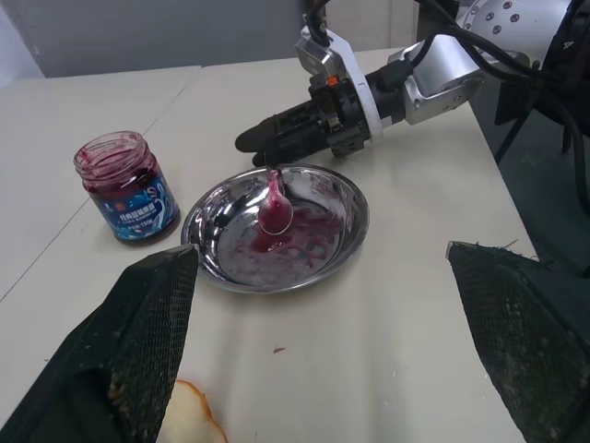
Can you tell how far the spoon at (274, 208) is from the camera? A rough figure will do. It's 28 cm away.
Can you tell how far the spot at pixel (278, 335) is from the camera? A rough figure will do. It's 23 cm away.
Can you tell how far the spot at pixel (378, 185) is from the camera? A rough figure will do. It's 32 cm away.
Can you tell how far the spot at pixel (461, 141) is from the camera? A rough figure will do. It's 35 cm away.
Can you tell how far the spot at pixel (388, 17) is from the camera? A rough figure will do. It's 83 cm away.
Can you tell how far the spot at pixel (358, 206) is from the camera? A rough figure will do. It's 27 cm away.
